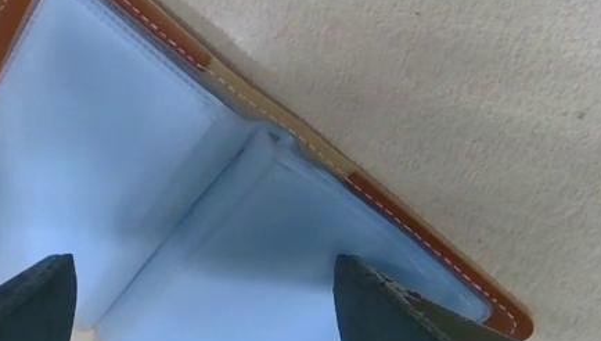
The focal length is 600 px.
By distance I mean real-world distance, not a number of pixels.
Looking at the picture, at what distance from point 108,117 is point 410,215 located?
0.077 meters

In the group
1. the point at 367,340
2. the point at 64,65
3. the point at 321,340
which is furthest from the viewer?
the point at 321,340

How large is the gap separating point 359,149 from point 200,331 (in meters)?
0.069

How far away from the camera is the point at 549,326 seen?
15.3 centimetres

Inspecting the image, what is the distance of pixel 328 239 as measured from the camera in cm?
15.0

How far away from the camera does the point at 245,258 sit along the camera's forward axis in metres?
0.156

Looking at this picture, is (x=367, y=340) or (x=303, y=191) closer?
(x=367, y=340)

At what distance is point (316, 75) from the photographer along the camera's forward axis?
0.467 ft

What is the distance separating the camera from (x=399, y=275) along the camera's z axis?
0.150m

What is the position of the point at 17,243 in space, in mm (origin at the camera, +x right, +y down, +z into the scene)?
(-82, 21, 164)

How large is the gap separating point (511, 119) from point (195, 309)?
0.307 ft

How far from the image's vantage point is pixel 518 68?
0.132m

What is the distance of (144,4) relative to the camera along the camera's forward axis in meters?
0.143

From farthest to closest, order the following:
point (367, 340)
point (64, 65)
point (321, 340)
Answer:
point (321, 340) > point (64, 65) > point (367, 340)

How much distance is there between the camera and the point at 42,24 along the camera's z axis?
13.9 cm

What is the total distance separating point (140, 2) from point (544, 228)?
10.8cm

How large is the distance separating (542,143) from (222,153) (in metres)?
0.070

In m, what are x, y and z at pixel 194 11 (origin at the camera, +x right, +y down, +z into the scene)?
(-0.026, -0.038, 0.143)

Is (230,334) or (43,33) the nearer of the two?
(43,33)

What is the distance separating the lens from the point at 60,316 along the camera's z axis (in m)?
0.124

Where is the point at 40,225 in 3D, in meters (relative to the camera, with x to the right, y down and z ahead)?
(-0.073, 0.015, 0.160)

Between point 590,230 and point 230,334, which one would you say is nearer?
point 590,230

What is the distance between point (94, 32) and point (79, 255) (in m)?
0.064
